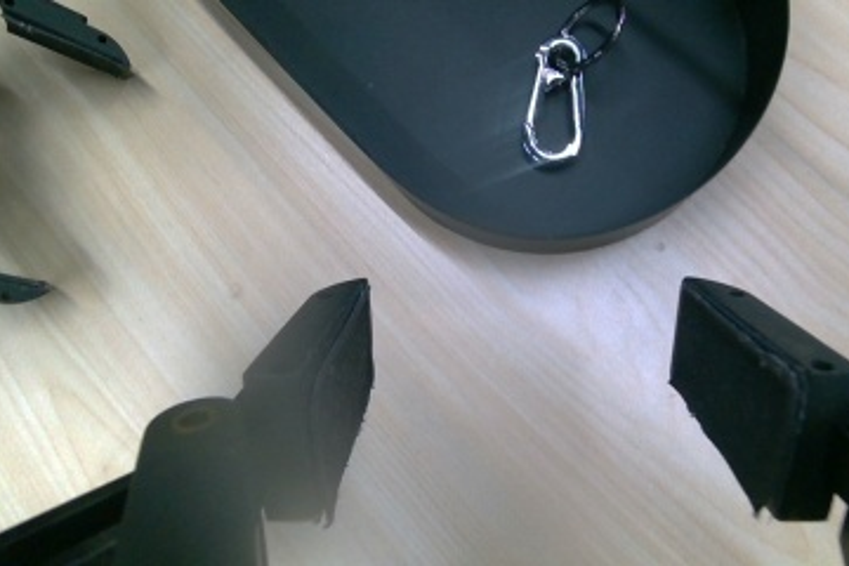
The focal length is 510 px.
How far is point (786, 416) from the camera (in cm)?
6.9
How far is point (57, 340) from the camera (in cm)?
20.4
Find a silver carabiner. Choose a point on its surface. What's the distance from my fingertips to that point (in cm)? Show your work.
Where the fingertips would meet: pixel (518, 312), depth ≈ 11.2 cm
Silver carabiner: pixel (550, 79), depth ≈ 19.5 cm
Ahead = object depth - fingertip depth = 19.5 - 11.2 = 8.3 cm
Right of the fingertips ≈ 1.9 cm
Down from the fingertips ≈ -8.4 cm
Total distance = sqrt(ahead^2 + right^2 + down^2) = sqrt(8.3^2 + 1.9^2 + (-8.4)^2) = 12.0 cm
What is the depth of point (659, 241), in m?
0.189
